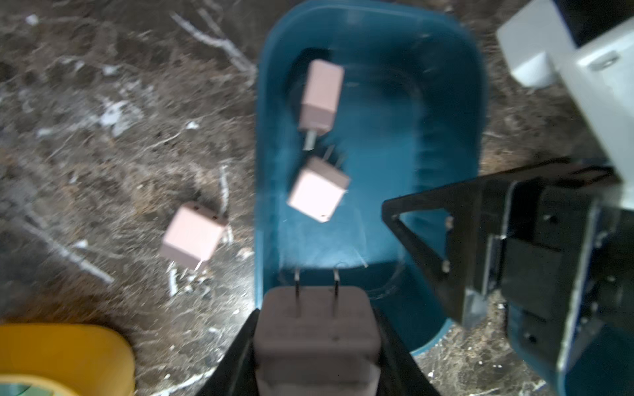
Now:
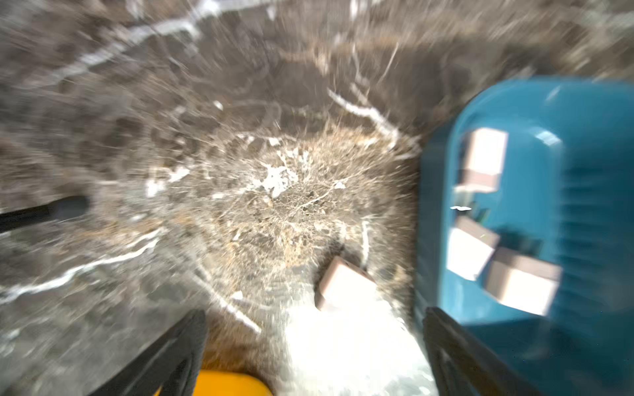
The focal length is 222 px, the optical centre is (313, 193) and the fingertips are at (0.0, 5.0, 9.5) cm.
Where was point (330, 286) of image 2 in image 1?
[170, 229]
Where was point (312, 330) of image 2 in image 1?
[171, 278]
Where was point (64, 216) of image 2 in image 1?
out of view
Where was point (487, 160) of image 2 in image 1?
[325, 96]
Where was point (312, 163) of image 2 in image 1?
[159, 98]
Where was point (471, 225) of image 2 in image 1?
[320, 165]
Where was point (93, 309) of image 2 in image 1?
out of view
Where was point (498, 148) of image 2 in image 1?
[334, 82]
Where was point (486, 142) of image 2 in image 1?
[323, 75]
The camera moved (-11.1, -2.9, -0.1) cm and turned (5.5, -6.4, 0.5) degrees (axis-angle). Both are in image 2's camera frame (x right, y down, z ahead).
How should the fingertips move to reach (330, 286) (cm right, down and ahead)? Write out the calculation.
Same point in image 1: (170, 229)
Lens distortion: small
Corrected for the turn = (170, 229) rotated by (-5.5, 6.4, -0.5) degrees = (201, 249)
Shift in x = 201 - 330 = -129 px
Pixels from centre = 201 - 313 = -112 px
Depth = (focal length * move right - pixels from centre * move ahead) / shift = (222 * (-11.1) - (-112) * (-0.1)) / (-129) = (-2464.2 - 11.2) / (-129) = -2475.4 / (-129) = 19.2 cm
Right of the camera ≈ 1.5 cm
Down from the camera ≈ 7.5 cm
From the fingertips = (right, down, depth) - fingertips = (1.5, 7.5, 19.2) - (0.0, 5.0, 9.5) = (1.5, 2.5, 9.7) cm
Would the fingertips close on that exact spot? no
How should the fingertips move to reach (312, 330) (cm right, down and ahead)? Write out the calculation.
Same point in image 1: (171, 278)
Lens distortion: small
Corrected for the turn = (171, 278) rotated by (-5.5, 6.4, -0.5) degrees = (200, 298)
Shift in x = 200 - 312 = -112 px
Pixels from centre = 200 - 313 = -113 px
Depth = (focal length * move right - pixels from centre * move ahead) / shift = (222 * (-11.1) - (-113) * (-0.1)) / (-112) = (-2464.2 - 11.3) / (-112) = -2475.5 / (-112) = 22.1 cm
Right of the camera ≈ -0.1 cm
Down from the camera ≈ 12.7 cm
From the fingertips = (right, down, depth) - fingertips = (-0.1, 12.7, 22.1) - (0.0, 5.0, 9.5) = (-0.1, 7.7, 12.6) cm
Would the fingertips close on that exact spot? no
